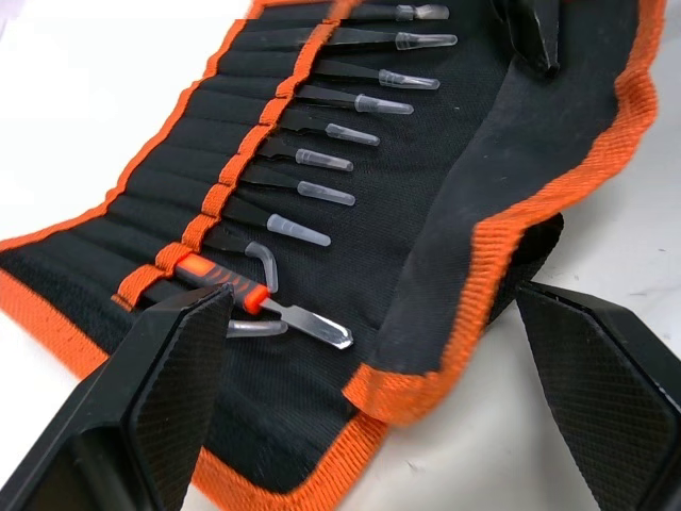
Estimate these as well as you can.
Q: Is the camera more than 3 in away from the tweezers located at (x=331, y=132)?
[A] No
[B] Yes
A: B
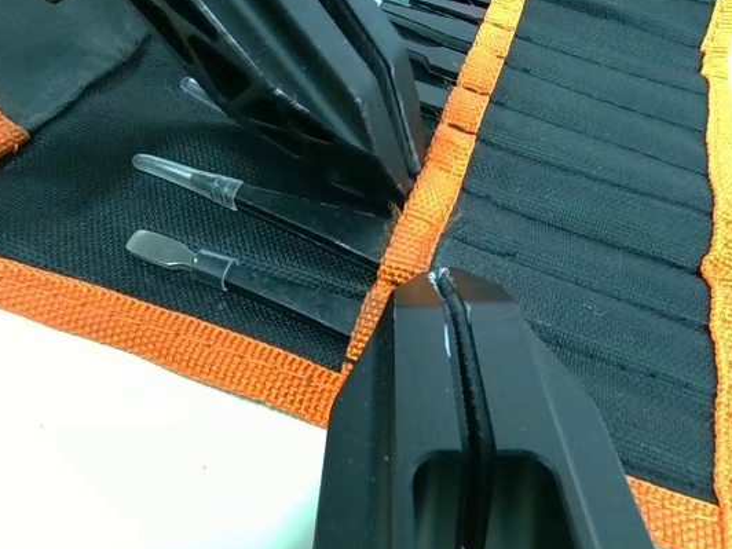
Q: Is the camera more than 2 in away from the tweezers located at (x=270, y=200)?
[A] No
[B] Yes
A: B
